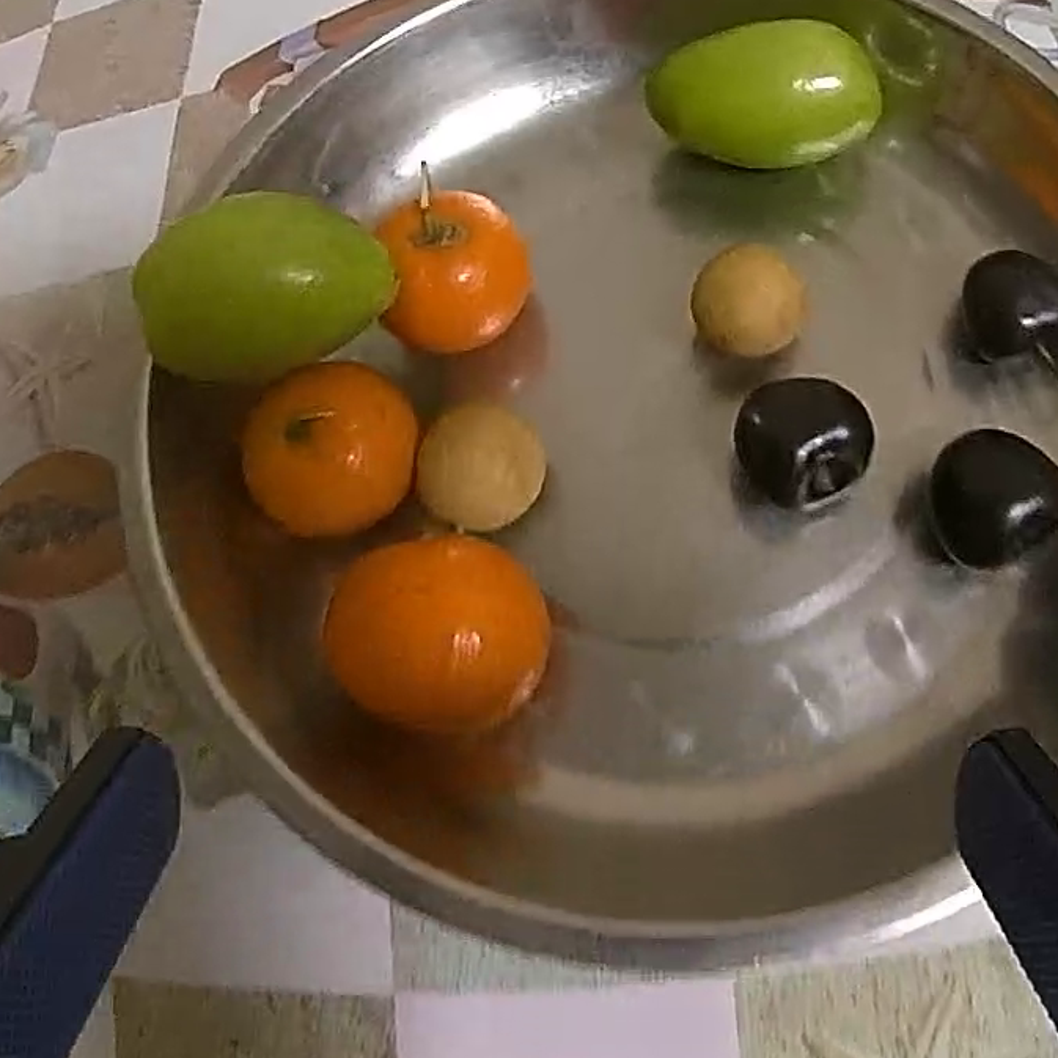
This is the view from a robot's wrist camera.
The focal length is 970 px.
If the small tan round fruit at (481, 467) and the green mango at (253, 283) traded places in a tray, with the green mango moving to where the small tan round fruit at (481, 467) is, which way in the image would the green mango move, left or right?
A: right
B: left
A: right
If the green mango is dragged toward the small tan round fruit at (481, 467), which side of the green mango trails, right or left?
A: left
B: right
A: left
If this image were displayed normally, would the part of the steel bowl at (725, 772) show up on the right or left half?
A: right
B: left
A: right
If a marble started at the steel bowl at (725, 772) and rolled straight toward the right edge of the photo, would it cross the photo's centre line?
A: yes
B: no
B: no
